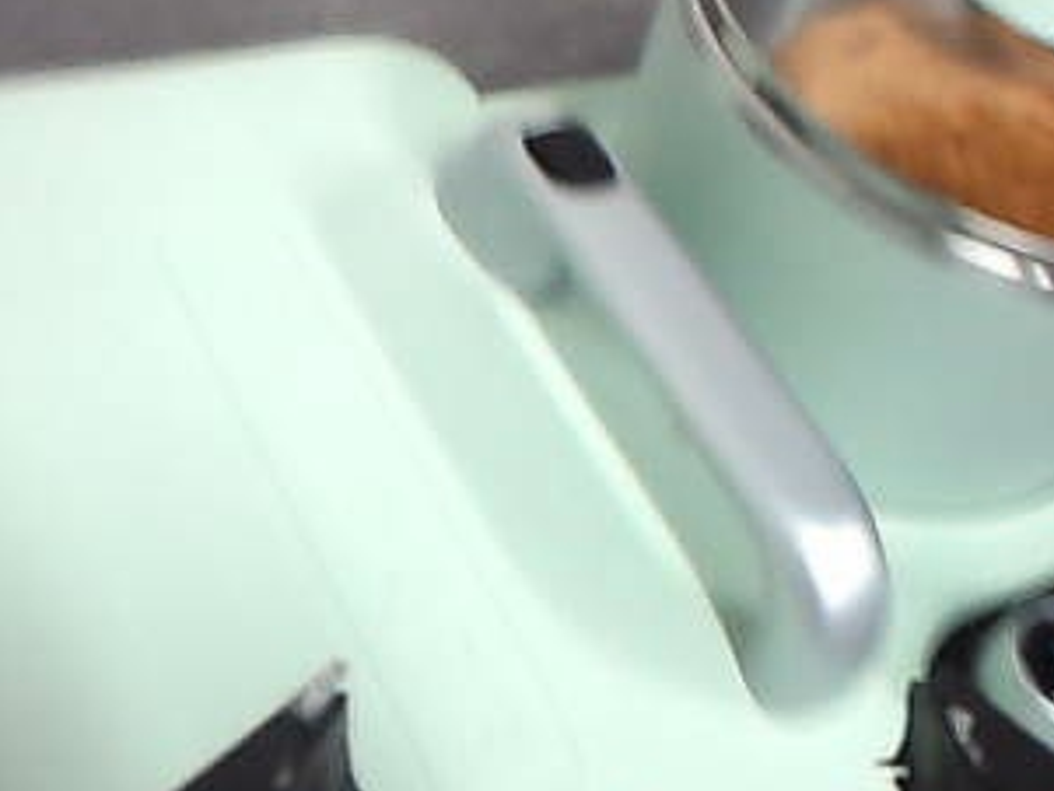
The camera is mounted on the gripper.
the chrome handle at [772, 523] major axis length (cm):
13
sensor-to-chrome handle at [772, 523] distance (cm):
28
